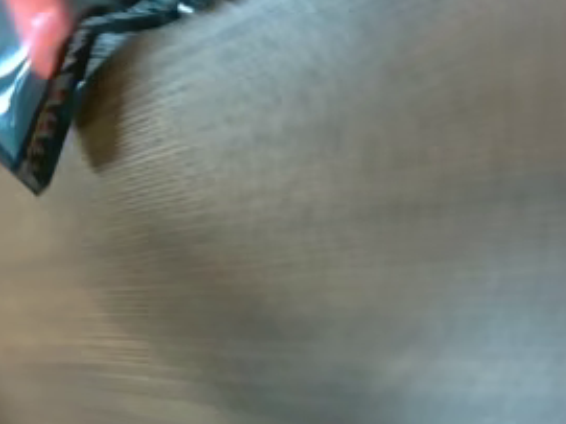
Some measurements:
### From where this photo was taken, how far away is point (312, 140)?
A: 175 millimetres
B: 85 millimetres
A

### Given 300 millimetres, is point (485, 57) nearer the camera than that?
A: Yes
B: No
A

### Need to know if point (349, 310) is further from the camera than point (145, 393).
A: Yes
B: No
B

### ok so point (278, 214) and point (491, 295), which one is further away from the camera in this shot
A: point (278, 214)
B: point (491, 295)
A

